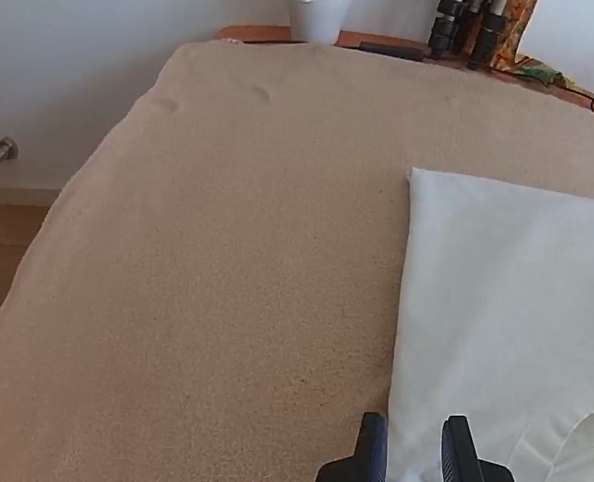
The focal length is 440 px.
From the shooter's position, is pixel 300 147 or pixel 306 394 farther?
pixel 300 147

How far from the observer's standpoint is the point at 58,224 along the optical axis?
9.59 inches

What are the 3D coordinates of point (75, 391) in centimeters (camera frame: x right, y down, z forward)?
(-10.4, 6.1, 17.3)

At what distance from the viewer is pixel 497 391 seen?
15.2 centimetres

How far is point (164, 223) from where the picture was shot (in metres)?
0.244

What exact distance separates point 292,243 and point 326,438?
0.350ft

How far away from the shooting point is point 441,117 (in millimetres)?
342

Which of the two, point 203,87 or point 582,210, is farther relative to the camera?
point 203,87

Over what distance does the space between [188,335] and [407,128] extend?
22.5 cm

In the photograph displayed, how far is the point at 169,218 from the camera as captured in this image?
24.6 centimetres

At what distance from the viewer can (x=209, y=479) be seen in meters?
0.149

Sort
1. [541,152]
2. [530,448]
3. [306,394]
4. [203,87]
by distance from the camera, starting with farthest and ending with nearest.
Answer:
[203,87]
[541,152]
[306,394]
[530,448]

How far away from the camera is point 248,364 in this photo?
0.607 feet

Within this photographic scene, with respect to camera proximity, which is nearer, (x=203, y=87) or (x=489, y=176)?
(x=489, y=176)

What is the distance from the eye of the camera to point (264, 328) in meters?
0.198

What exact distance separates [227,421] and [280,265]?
85 mm

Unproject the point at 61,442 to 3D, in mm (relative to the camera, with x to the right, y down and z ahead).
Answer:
(-108, 79, 156)

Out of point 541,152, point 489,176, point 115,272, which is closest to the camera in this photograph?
point 115,272

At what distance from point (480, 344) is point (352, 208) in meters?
0.116

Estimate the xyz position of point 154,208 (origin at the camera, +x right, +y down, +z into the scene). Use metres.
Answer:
(-0.085, -0.021, 0.252)

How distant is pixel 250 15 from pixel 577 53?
418mm

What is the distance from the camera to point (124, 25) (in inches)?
20.73

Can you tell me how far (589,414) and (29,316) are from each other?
0.270 m
